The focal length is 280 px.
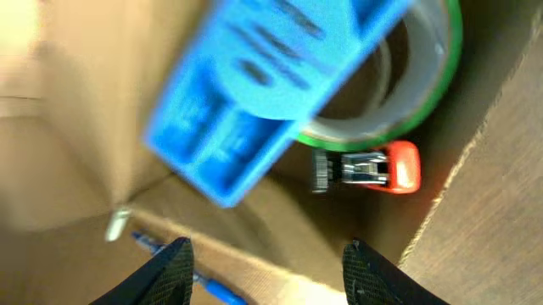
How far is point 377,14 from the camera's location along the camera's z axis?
9.3cm

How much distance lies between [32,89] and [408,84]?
0.245 m

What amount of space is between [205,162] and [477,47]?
12.3 cm

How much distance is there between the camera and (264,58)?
0.100 metres

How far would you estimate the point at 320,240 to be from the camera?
153mm

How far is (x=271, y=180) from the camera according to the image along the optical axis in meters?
0.202

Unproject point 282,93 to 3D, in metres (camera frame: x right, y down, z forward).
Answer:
(0.004, -0.022, 0.103)

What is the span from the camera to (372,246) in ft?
0.471

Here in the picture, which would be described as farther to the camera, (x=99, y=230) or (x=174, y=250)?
(x=99, y=230)

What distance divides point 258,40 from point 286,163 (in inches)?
5.07

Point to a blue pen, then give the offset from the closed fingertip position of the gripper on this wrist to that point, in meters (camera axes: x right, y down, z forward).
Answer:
[212,291], offset (-0.056, 0.099, 0.166)

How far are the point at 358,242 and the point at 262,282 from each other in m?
0.203

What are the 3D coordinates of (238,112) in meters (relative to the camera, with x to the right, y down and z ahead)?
(-0.014, -0.017, 0.113)

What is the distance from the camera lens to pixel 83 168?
6.20 inches

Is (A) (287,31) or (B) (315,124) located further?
(B) (315,124)

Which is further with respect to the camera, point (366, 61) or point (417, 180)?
point (366, 61)

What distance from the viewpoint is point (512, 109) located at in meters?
0.176

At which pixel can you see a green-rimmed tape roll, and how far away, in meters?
(407, 110), 0.120 meters

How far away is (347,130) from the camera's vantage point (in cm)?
13.2
